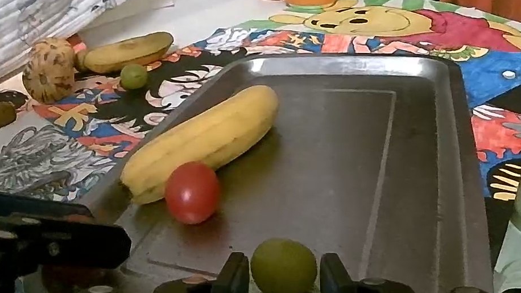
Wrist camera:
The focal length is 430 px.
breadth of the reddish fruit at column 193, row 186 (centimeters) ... 2.8
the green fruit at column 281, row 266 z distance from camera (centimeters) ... 14.5
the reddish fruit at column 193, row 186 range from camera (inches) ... 8.0
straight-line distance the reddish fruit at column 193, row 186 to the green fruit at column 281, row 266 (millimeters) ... 76
